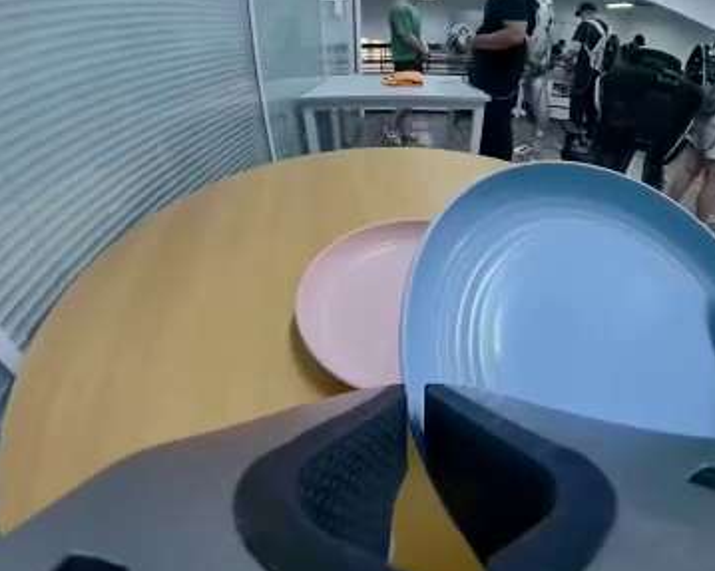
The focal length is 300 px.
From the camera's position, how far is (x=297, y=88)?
1463mm

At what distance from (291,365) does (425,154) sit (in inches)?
23.28

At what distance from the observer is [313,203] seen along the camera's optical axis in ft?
1.764

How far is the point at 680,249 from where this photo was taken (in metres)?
0.122

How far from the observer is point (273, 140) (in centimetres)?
126.3

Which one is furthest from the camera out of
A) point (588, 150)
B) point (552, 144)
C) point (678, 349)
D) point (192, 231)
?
point (552, 144)

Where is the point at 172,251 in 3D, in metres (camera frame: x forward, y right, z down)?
(0.477, -0.310, -0.049)

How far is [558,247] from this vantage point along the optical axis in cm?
13.8

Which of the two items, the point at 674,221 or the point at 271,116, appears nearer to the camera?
the point at 674,221

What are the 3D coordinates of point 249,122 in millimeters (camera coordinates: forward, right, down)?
(1048, -433, -610)

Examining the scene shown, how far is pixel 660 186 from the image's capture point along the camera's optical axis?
1044 mm

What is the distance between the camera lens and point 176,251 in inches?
18.72

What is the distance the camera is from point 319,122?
190.9 centimetres

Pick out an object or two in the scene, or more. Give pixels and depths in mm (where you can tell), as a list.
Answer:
- white table (383, 104)
- pink plate (355, 303): 345 mm

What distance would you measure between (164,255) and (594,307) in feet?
1.847

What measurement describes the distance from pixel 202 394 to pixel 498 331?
28.8cm

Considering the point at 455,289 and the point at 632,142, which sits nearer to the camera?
the point at 455,289

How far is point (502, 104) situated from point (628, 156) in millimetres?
839
